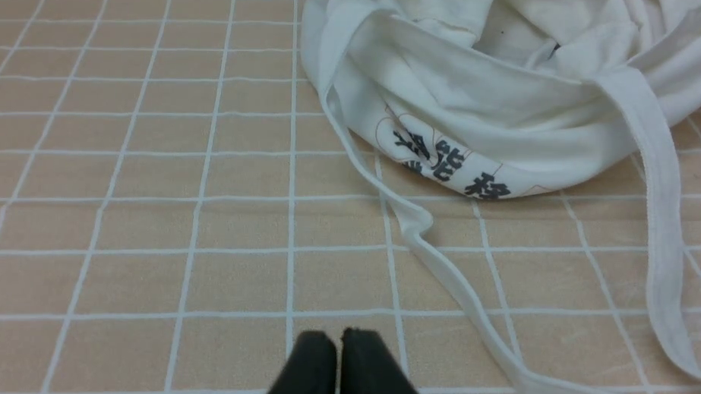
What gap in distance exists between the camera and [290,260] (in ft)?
1.042

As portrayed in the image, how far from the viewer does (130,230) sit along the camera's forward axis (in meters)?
0.327

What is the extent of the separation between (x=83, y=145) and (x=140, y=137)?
1.23 inches

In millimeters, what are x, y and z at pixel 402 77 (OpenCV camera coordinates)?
(27, -61, 351)

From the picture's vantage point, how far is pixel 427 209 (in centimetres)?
35.1

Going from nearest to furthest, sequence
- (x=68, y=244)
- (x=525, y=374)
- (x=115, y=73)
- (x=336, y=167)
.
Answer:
(x=525, y=374)
(x=68, y=244)
(x=336, y=167)
(x=115, y=73)

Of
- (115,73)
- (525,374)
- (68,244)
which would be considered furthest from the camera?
(115,73)

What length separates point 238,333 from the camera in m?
0.284

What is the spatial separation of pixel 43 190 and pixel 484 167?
22.2 cm

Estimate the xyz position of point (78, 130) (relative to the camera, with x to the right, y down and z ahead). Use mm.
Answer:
(-155, -38, 387)

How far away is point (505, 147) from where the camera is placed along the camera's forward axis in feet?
1.099

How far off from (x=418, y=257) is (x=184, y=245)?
4.35 inches

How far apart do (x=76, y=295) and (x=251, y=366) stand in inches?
3.41

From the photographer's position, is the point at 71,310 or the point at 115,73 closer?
the point at 71,310

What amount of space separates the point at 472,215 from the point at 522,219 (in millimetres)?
25

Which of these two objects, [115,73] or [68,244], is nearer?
[68,244]

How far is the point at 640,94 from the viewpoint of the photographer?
11.80 inches

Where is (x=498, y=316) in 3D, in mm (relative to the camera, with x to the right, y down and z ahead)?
(64, 52, 299)

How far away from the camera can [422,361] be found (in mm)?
278

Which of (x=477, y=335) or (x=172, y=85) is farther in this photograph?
(x=172, y=85)

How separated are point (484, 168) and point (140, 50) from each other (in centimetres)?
25.5

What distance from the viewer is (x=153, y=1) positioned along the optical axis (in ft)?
1.694

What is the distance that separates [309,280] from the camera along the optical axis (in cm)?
30.9
